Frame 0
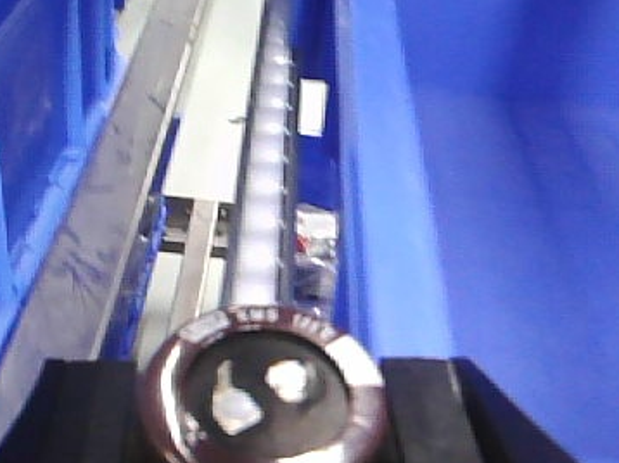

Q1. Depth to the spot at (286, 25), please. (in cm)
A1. 58.2 centimeters

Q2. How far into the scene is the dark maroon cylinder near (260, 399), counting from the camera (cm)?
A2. 9.9 centimeters

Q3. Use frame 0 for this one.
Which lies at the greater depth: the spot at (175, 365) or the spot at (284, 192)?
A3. the spot at (284, 192)

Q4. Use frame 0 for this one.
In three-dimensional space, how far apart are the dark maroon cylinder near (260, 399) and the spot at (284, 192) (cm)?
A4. 35.4 centimeters

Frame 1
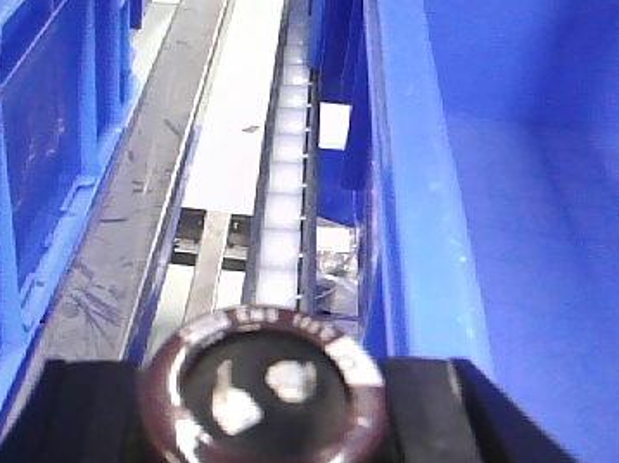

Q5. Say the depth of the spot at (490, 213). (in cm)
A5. 48.1 centimeters

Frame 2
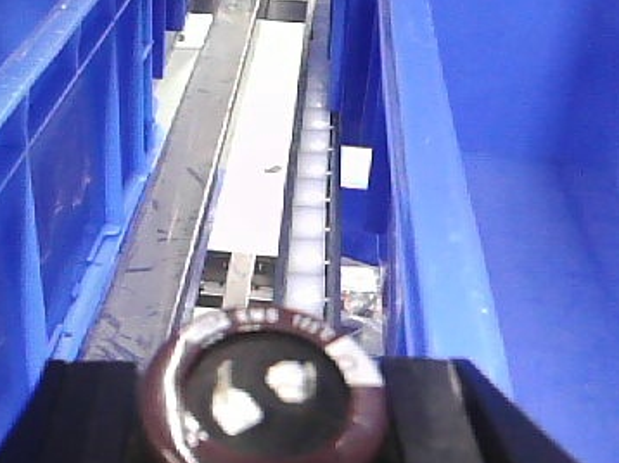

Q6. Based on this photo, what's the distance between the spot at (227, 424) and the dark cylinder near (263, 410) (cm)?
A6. 0.4 centimeters

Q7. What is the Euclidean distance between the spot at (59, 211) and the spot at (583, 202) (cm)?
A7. 31.8 centimeters

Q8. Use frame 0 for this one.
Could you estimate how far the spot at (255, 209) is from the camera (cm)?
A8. 42.5 centimeters

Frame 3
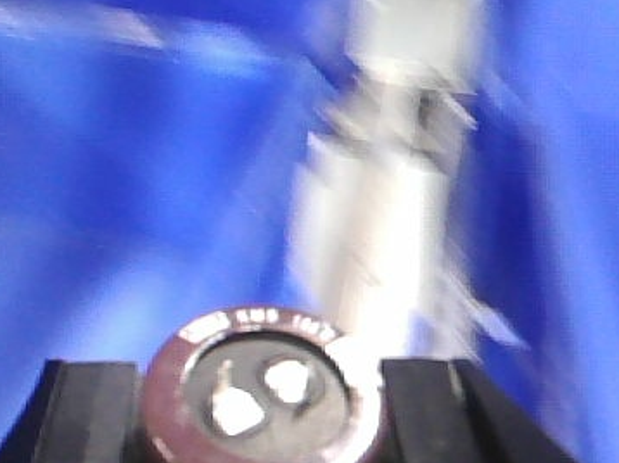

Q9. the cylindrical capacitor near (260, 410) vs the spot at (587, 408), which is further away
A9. the spot at (587, 408)

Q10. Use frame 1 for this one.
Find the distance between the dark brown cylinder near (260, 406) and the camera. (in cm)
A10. 9.5 centimeters

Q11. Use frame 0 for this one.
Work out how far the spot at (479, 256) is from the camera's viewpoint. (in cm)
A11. 44.9 centimeters

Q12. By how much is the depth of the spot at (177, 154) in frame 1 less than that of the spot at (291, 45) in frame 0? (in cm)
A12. 7.9 centimeters

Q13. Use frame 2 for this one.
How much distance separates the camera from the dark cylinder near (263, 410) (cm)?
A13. 9.5 centimeters

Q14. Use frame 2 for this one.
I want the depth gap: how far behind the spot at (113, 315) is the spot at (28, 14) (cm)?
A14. 12.0 centimeters

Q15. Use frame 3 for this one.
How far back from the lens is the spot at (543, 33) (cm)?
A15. 58.4 centimeters

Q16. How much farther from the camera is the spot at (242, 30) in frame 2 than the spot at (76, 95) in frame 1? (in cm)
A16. 28.8 centimeters

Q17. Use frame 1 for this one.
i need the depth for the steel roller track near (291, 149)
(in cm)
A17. 51.5 centimeters

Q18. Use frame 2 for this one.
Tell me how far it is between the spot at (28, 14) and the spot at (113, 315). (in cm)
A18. 23.4 centimeters

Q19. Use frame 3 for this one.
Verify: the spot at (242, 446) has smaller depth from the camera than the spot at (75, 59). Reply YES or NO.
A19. YES

